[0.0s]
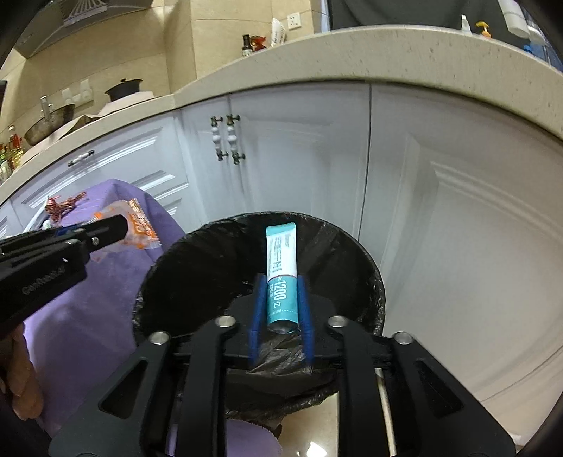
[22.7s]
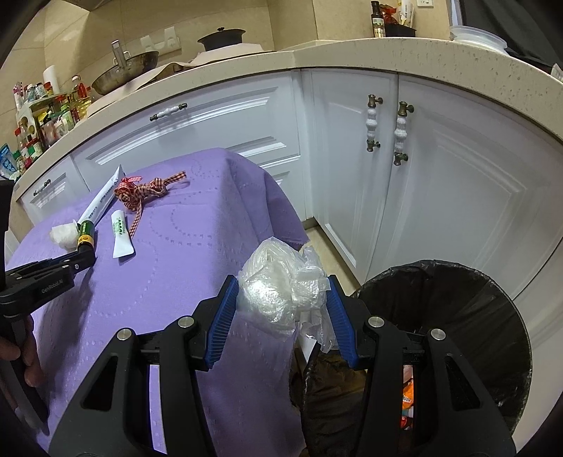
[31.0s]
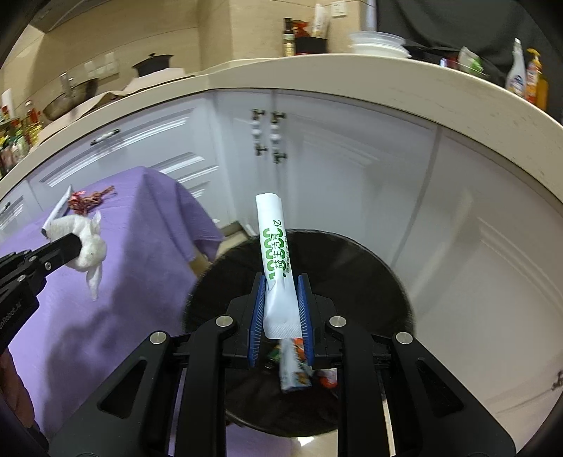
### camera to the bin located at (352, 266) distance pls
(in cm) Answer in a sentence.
Relative to the camera, the bin located at (352, 266) sits at a depth of 29.8 centimeters.

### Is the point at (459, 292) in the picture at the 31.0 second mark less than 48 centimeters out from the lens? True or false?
True

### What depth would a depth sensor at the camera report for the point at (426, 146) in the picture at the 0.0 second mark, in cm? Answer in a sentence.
From the lens, the point at (426, 146) in the picture at the 0.0 second mark is about 18.8 centimeters away.

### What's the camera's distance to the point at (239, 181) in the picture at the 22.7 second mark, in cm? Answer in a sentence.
The point at (239, 181) in the picture at the 22.7 second mark appears at a camera distance of 34.8 centimeters.

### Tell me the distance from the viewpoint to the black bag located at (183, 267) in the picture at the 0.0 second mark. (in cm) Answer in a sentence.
Looking through the camera, the black bag located at (183, 267) in the picture at the 0.0 second mark is about 28.2 centimeters away.

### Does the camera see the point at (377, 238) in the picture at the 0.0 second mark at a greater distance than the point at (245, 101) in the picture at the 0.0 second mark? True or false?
False

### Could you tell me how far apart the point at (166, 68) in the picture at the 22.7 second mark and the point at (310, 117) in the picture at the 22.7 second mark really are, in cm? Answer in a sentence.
The point at (166, 68) in the picture at the 22.7 second mark and the point at (310, 117) in the picture at the 22.7 second mark are 49.3 centimeters apart.

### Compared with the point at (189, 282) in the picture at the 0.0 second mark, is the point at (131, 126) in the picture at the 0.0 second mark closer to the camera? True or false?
False

